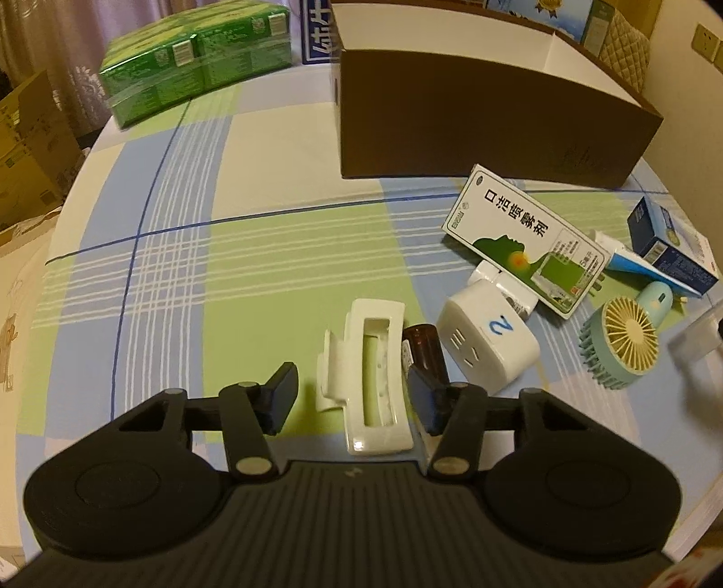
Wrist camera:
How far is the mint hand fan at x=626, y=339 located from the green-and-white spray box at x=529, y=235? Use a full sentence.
A straight line from the mint hand fan at x=626, y=339 to the green-and-white spray box at x=529, y=235 would be 103 mm long.
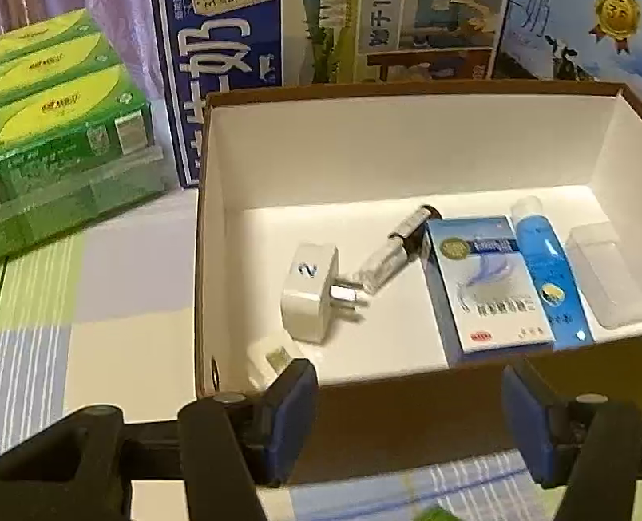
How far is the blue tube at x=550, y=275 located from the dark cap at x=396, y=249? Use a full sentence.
A straight line from the blue tube at x=550, y=275 to the dark cap at x=396, y=249 would be 121 mm long.
